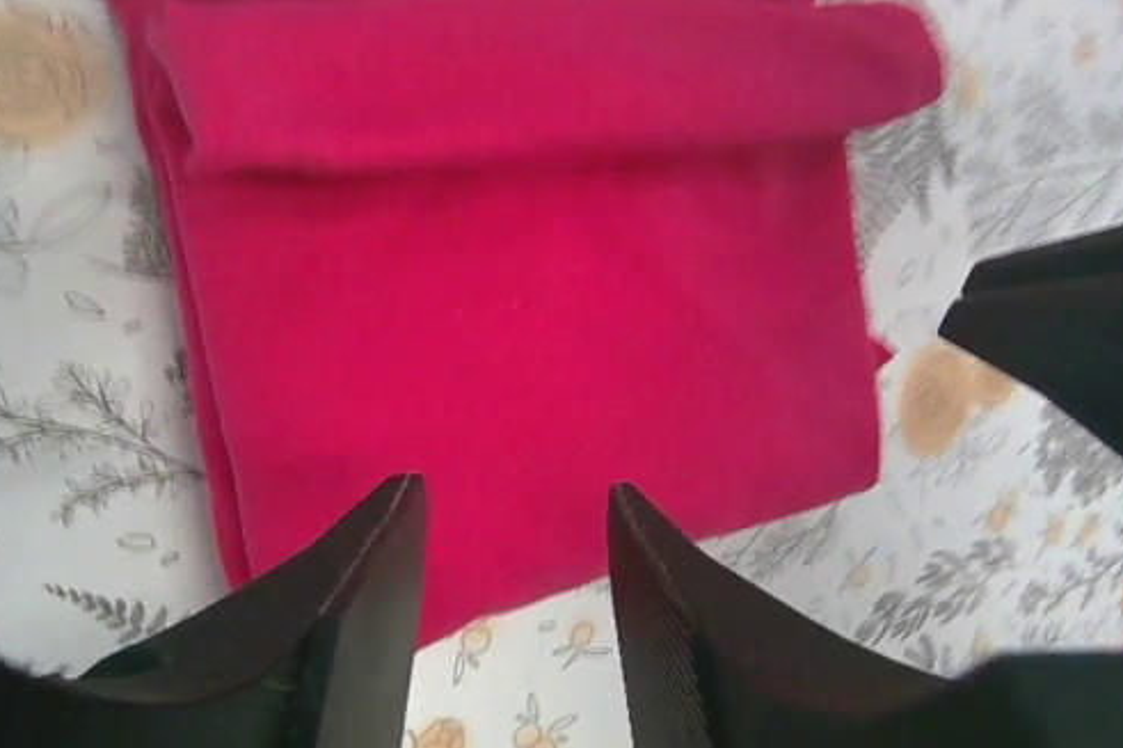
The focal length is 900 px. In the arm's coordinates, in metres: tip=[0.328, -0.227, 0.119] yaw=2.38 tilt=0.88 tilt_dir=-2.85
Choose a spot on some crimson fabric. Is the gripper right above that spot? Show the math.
Crimson fabric: pixel (506, 188)
Going straight down, the gripper lands at: (348, 424)
Gap right in the image ≈ 0.042 m
Gap up in the image ≈ 0.057 m
Image right, in the arm's axes = (cos(yaw), sin(yaw)) = (cos(2.38), sin(2.38)) = (-0.724, 0.690)
Image up, in the arm's axes = (-sin(yaw), cos(yaw)) = (-0.690, -0.724)
Move = gap right * image right + gap up * image up = 0.042 * (-0.724, 0.690) + 0.057 * (-0.690, -0.724) = (-0.070, -0.012) m
Target = tip + move = (0.328, -0.227) + (-0.070, -0.012) = (0.258, -0.239) m
Distance to move = sqrt((-0.070)^2 + (-0.012)^2) = 0.071 m
Lined up (within 0.02 m)? 0.071 >= 0.02, so no
